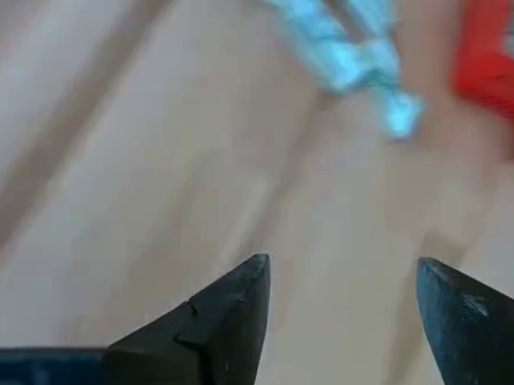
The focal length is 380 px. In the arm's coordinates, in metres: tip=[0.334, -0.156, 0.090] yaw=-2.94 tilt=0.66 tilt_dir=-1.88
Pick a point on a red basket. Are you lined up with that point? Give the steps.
Red basket: at (498, 81)
Where the gripper would land if lowered straight down: (271, 284)
Gap right in the picture ≈ 0.111 m
Gap up in the picture ≈ 0.109 m
Picture right, in the arm's axes = (cos(yaw), sin(yaw)) = (cos(-2.94), sin(-2.94)) = (-0.980, -0.200)
Picture up, in the arm's axes = (-sin(yaw), cos(yaw)) = (0.200, -0.980)
Move = gap right × picture right + gap up × picture up = 0.111 × (-0.980, -0.200) + 0.109 × (0.200, -0.980) = (-0.087, -0.129) m
Target = tip + move = (0.334, -0.156) + (-0.087, -0.129) = (0.247, -0.285) m
Distance to move = √((-0.087)² + (-0.129)²) = 0.156 m
Lined up (within 0.02 m)? 0.156 ≥ 0.02, so no
